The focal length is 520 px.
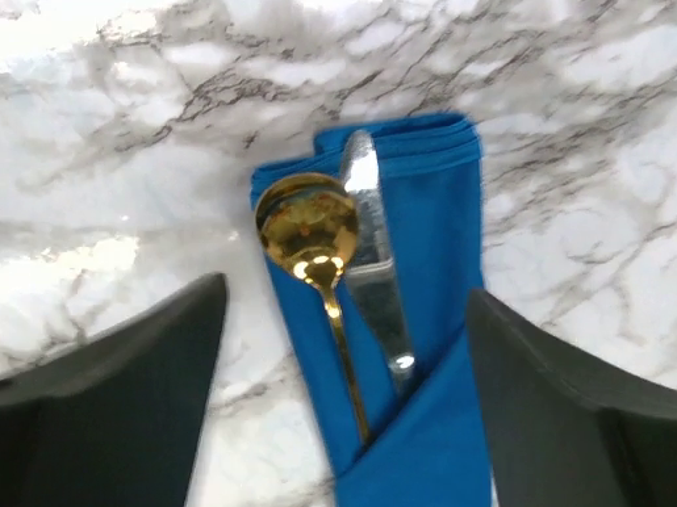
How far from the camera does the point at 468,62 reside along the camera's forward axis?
0.210 metres

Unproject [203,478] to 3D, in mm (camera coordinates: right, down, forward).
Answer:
(-66, 111, 260)

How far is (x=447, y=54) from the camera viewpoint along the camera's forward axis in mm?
207

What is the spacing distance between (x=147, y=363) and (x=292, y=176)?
9.1 cm

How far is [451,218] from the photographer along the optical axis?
0.217 m

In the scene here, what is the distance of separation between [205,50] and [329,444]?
187mm

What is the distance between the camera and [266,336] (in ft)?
0.780

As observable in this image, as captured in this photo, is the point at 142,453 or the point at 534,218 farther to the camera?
the point at 534,218

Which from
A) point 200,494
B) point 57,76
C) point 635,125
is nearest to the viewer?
point 57,76

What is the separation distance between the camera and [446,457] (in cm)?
26.5

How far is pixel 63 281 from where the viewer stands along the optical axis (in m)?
0.209

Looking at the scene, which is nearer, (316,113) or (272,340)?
(316,113)

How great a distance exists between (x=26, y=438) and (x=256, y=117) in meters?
0.149

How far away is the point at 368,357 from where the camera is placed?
240 mm

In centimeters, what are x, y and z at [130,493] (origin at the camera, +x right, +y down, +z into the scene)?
(-4.2, 4.8, 10.8)

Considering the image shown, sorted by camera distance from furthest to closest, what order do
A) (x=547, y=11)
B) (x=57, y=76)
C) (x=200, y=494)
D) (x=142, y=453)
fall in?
(x=200, y=494) → (x=547, y=11) → (x=57, y=76) → (x=142, y=453)

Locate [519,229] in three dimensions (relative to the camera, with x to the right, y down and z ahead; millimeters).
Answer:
(89, -12, 246)

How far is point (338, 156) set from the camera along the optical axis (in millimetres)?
200

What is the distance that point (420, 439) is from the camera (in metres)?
0.255

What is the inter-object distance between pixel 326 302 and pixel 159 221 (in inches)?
2.96

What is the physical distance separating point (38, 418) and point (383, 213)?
15.5cm

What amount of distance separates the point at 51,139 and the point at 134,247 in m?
0.049

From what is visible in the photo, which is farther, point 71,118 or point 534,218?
point 534,218
